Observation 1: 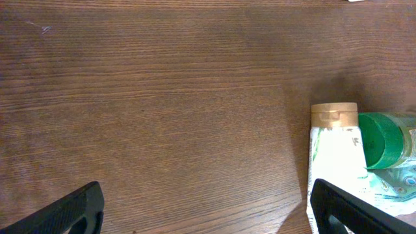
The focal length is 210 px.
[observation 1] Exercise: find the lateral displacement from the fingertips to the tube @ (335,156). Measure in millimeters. right: 140
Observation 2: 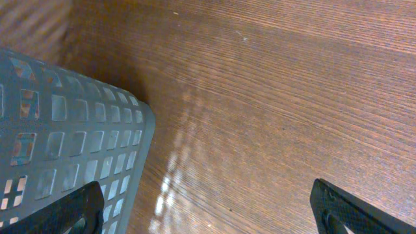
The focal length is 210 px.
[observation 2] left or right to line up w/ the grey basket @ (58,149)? left
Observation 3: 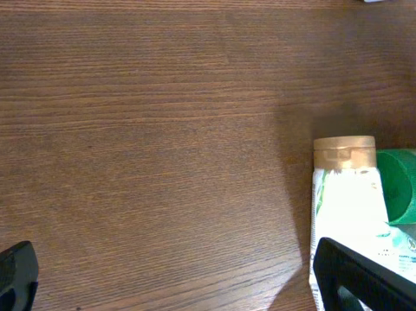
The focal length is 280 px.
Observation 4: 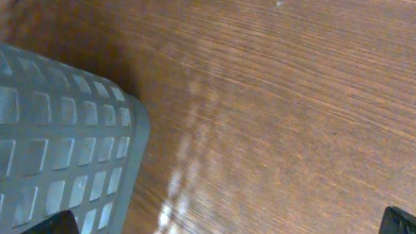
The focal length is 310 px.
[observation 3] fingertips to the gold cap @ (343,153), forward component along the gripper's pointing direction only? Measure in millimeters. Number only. 144
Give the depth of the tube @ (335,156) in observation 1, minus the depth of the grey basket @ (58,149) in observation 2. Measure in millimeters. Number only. 43
